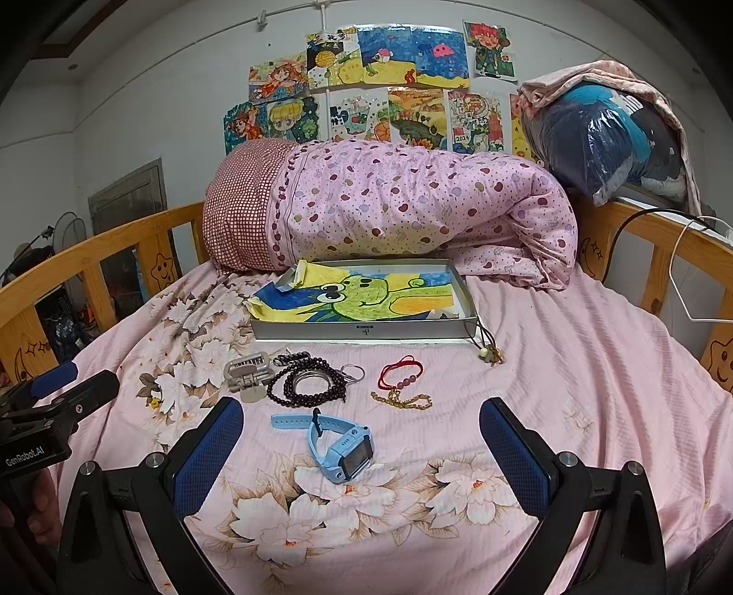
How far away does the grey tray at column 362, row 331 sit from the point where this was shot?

40.0 cm.

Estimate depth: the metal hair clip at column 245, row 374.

31.2 cm.

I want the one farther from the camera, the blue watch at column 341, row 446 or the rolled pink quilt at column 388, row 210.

The rolled pink quilt.

